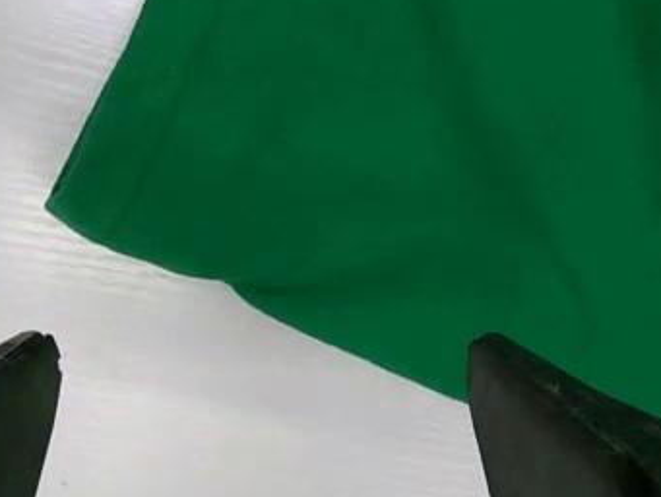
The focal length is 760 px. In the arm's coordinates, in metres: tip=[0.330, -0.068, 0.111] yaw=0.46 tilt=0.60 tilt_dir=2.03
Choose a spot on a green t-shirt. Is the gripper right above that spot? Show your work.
Green t-shirt: pixel (539, 66)
Where the gripper would land: (273, 231)
Offset right in the picture ≈ 0.079 m
Offset up in the picture ≈ 0.049 m
Picture right, in the arm's axes = (cos(yaw), sin(yaw)) = (cos(0.46), sin(0.46)) = (0.896, 0.444)
Picture up, in the arm's axes = (-sin(yaw), cos(yaw)) = (-0.444, 0.896)
Move = offset right × picture right + offset up × picture up = 0.079 × (0.896, 0.444) + 0.049 × (-0.444, 0.896) = (0.049, 0.079) m
New position = tip + move = (0.330, -0.068) + (0.049, 0.079) = (0.379, 0.011) m
Length of the move = √(0.049² + 0.079²) = 0.093 m
Lined up (within 0.02 m)? 0.093 ≥ 0.02, so no
